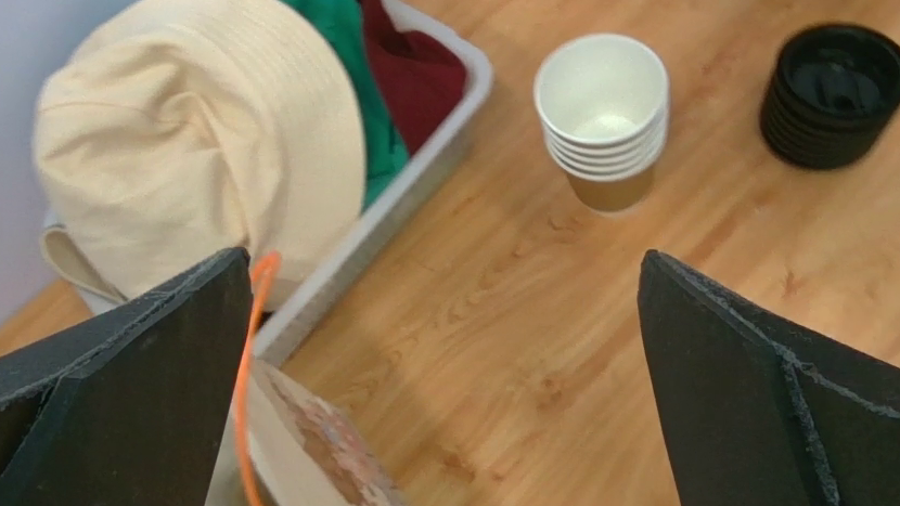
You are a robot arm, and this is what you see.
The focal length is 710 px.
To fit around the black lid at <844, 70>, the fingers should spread 82 mm.
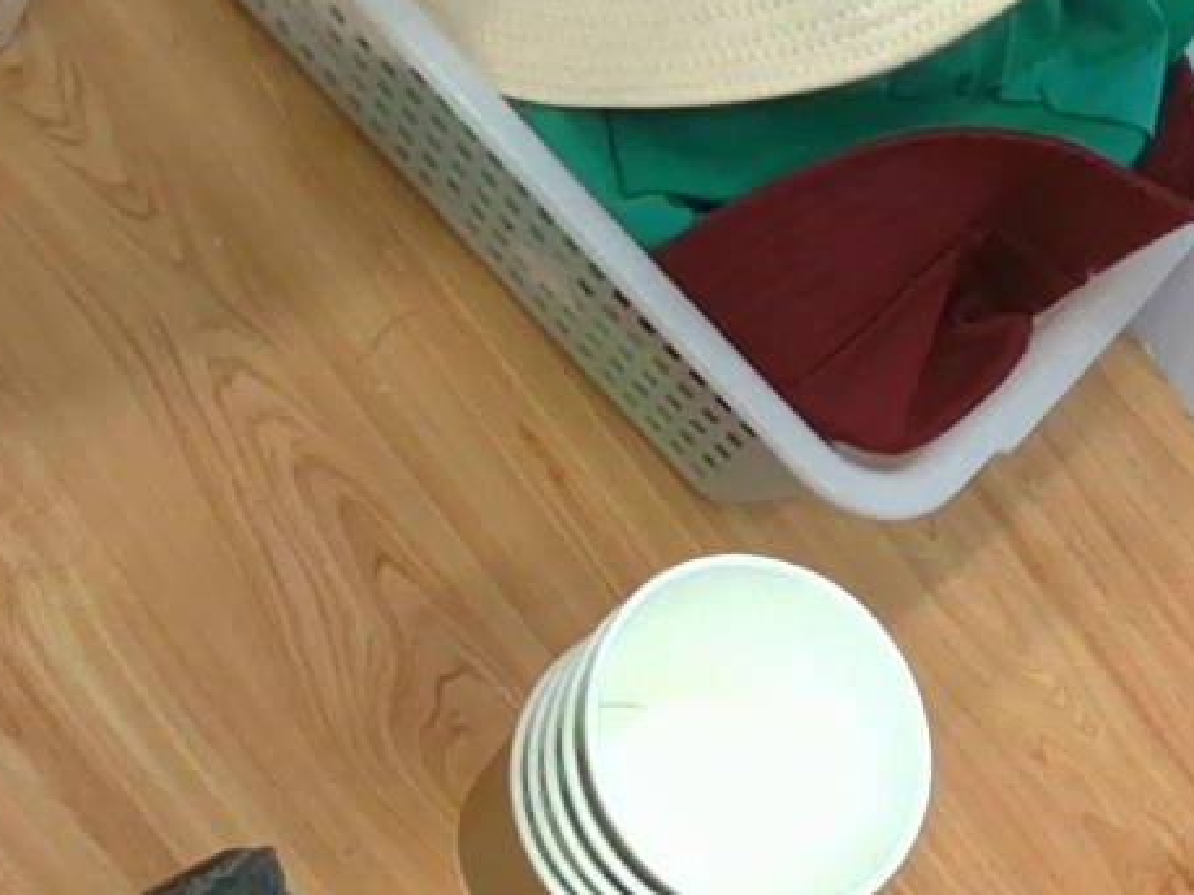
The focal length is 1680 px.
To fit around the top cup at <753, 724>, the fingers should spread 90 mm.
